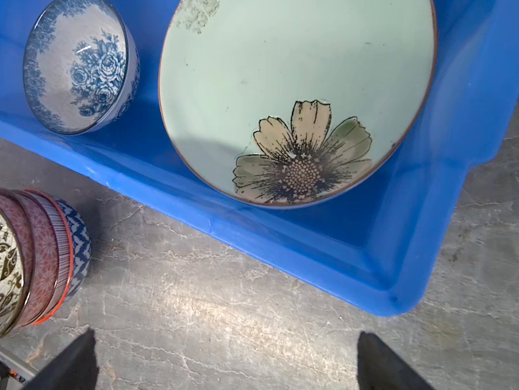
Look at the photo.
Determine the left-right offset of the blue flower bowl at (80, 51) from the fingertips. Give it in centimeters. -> 14.4 cm left
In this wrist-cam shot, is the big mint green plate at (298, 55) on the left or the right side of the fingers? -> right
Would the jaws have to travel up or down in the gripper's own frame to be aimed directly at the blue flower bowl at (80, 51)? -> up
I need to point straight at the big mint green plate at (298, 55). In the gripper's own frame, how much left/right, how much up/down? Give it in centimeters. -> 5.7 cm right / 6.8 cm up
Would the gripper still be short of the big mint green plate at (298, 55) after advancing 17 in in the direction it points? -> no
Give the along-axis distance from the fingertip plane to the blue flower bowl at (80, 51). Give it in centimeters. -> about 26.0 cm
